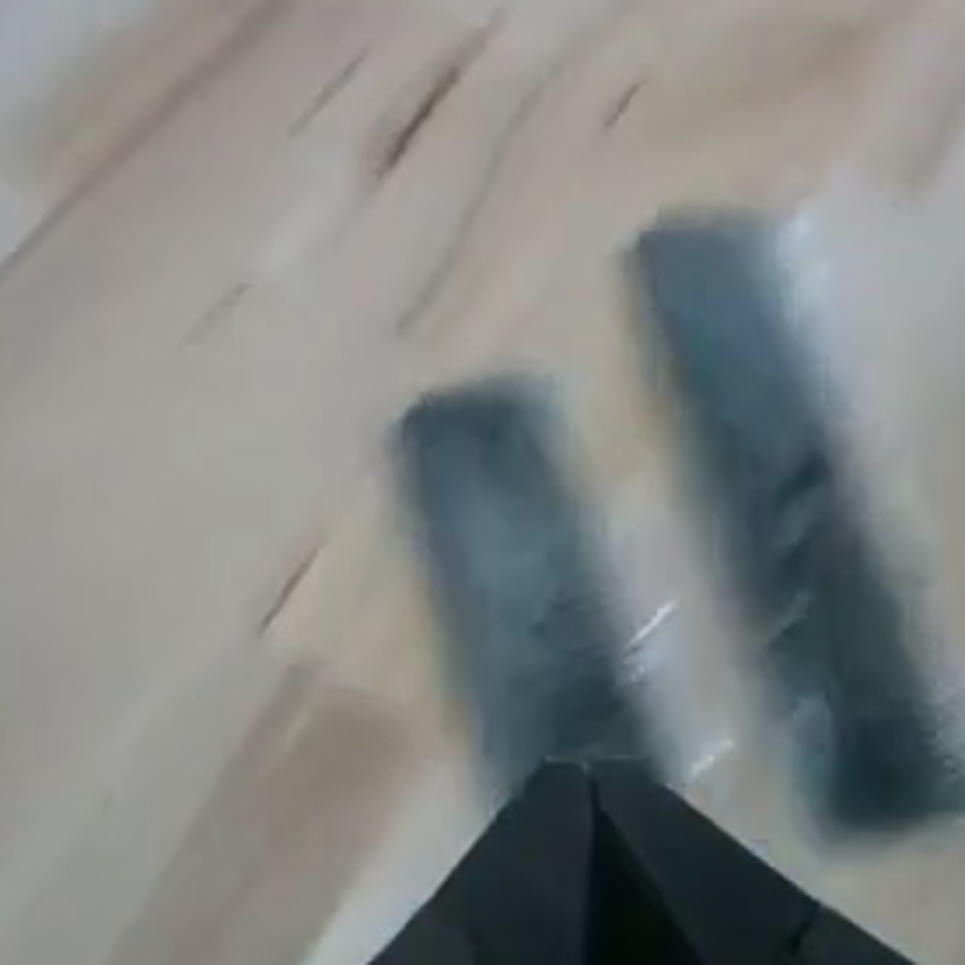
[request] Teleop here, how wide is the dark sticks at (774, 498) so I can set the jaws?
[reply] About 28 millimeters across.
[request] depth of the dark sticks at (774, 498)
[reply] Approximately 208 millimeters.
